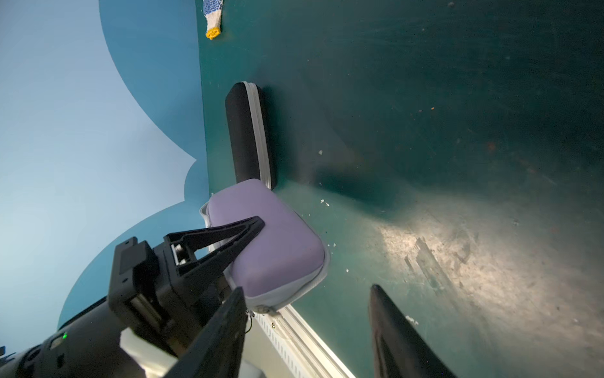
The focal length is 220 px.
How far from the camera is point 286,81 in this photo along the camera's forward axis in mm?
301

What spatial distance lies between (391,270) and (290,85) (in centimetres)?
24.7

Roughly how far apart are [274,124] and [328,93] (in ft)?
0.394

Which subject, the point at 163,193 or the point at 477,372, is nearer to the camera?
the point at 477,372

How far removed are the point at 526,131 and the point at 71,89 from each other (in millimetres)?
789

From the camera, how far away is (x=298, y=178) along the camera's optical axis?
312 mm

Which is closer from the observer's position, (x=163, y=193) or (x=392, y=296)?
(x=392, y=296)

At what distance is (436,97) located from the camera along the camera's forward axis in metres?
0.167

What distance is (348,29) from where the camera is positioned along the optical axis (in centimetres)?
21.5

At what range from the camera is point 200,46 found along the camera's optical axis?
1.840 ft

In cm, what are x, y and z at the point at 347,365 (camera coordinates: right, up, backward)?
(6.0, -21.4, -29.1)

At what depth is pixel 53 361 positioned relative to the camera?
128 mm

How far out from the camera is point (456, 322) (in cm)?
18.1

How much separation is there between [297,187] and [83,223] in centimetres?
63.6

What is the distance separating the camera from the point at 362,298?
25.5cm

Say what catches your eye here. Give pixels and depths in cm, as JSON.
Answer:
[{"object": "lilac shell", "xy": [280, 251], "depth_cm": 17.3}, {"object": "black zippered sleeve", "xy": [246, 137], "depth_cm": 34.2}]

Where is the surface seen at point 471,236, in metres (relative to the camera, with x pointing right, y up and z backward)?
(0.127, -0.033, -0.164)

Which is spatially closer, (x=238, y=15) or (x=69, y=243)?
(x=238, y=15)
